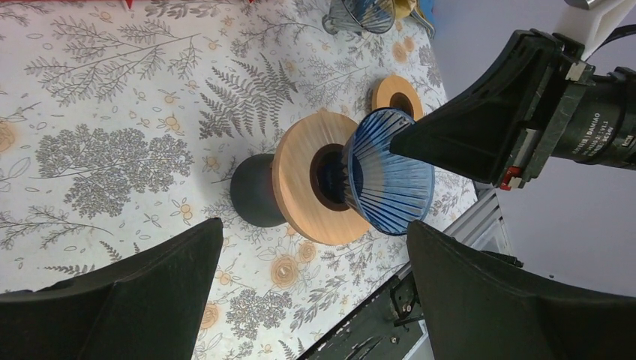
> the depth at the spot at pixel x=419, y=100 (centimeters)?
~57.9 centimeters.
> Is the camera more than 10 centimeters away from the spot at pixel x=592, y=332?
No.
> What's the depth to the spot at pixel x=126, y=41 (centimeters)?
~32.9 centimeters.
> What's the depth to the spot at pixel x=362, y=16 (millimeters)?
~490 millimeters.
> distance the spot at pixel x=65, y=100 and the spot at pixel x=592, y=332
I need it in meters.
~0.384 meters.
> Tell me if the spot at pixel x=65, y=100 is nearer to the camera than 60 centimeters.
Yes.
